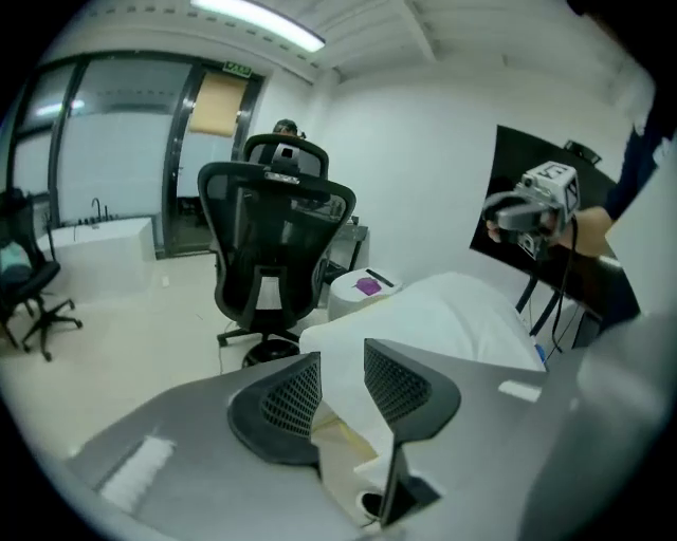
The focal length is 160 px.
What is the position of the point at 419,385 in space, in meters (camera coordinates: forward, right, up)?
(0.057, 0.034, -0.053)

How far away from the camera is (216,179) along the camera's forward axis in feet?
1.14

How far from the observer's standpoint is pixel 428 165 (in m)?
1.11

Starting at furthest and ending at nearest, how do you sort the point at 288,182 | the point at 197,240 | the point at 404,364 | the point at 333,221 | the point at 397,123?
the point at 197,240 → the point at 397,123 → the point at 333,221 → the point at 288,182 → the point at 404,364

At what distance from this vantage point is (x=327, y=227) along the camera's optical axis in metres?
0.57

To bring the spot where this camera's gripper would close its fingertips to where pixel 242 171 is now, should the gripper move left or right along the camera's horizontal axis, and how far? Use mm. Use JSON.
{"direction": "left", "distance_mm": 274}

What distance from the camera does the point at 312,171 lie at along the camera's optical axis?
48.7 centimetres

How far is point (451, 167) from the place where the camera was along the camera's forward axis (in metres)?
1.01

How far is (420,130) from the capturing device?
1.08 meters

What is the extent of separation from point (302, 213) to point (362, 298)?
717 mm

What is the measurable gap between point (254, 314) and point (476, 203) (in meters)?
1.56

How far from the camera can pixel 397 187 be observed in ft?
4.32

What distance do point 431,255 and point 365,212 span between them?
0.75 meters

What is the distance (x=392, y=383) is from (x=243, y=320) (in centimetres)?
69.5

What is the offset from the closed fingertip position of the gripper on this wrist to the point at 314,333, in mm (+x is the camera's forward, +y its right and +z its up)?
(169, -57, -72)

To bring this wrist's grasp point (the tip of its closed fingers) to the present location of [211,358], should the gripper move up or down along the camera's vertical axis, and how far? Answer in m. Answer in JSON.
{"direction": "down", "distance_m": 0.525}

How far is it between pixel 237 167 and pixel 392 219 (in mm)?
1293

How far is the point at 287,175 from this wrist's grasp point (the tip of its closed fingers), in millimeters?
422

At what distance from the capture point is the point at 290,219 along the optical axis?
504 mm

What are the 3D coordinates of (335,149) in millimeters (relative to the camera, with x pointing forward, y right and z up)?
(1674, -67, 1397)

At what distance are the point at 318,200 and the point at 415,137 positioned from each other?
134.5 centimetres

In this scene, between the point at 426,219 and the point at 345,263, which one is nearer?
the point at 426,219

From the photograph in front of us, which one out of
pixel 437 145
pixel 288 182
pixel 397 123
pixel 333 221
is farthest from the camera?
pixel 397 123

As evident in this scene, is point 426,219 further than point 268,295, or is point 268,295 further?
point 426,219

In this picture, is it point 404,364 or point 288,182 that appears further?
point 288,182

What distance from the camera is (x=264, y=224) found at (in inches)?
19.28

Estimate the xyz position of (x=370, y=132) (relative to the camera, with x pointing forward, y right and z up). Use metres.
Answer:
(1.372, 0.306, 1.392)
